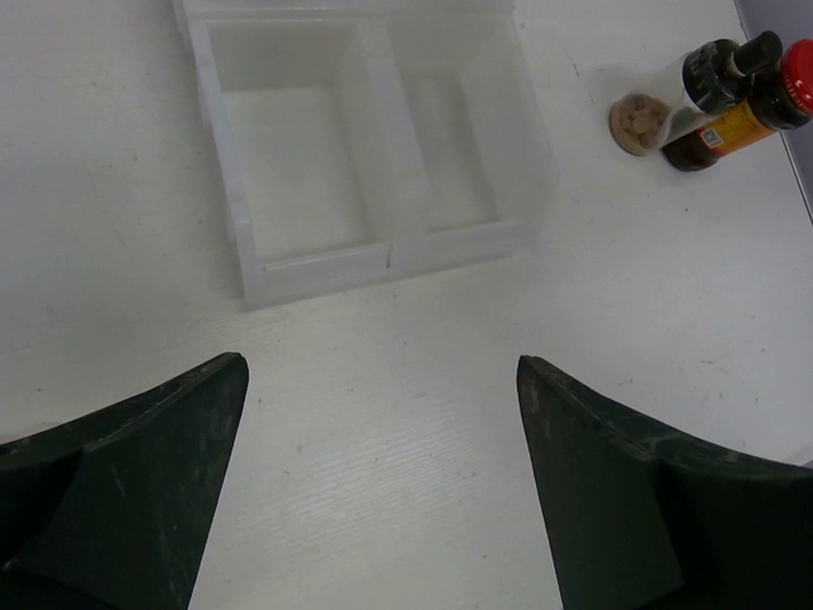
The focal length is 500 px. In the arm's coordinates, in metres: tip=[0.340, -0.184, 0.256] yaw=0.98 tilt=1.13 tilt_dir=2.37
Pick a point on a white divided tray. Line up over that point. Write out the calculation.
White divided tray: pixel (385, 153)
Where the gripper would land: (278, 394)
Gap right in the picture: about 0.054 m
Gap up in the picture: about 0.163 m
Picture right, in the arm's axes = (cos(yaw), sin(yaw)) = (cos(0.98), sin(0.98)) = (0.557, 0.830)
Picture up, in the arm's axes = (-sin(yaw), cos(yaw)) = (-0.830, 0.557)
Move = gap right * picture right + gap up * picture up = 0.054 * (0.557, 0.830) + 0.163 * (-0.830, 0.557) = (-0.105, 0.136) m
Goal = tip + move = (0.340, -0.184) + (-0.105, 0.136) = (0.235, -0.048) m
Distance to move = sqrt((-0.105)^2 + 0.136^2) = 0.172 m
Lined up before moving (within 0.02 m)? 0.172 >= 0.02, so no
